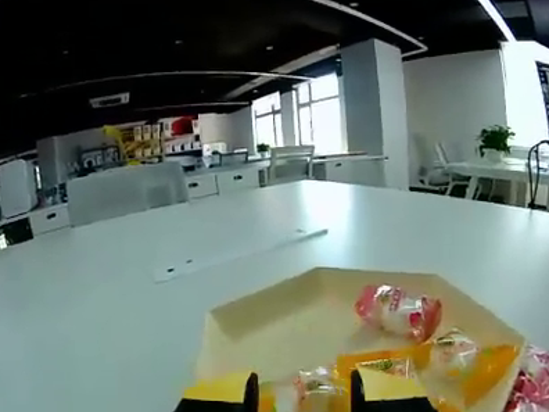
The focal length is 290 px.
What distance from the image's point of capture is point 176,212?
820 millimetres

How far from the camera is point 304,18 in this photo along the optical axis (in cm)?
332.2

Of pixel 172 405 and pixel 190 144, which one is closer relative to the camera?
pixel 172 405

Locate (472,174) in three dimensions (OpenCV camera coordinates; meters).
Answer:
(1.453, -0.265, 1.805)

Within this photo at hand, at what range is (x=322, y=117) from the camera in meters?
5.257

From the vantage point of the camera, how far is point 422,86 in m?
4.261

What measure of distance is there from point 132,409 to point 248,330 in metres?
0.111

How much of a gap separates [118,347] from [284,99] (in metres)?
5.861

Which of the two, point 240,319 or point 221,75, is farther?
point 221,75

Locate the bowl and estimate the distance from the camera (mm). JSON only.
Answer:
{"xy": [253, 333], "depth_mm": 212}

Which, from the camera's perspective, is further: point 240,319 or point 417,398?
point 240,319

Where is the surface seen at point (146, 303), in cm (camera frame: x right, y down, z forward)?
(-14.8, 10.6, 29.6)

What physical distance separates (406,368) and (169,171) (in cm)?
101.8

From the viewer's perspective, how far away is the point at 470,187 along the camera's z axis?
6.053 ft

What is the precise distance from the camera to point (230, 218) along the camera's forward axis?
2.205 ft

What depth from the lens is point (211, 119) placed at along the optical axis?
20.886ft

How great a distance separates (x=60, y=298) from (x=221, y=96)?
6402mm

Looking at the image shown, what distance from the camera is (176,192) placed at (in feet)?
3.358
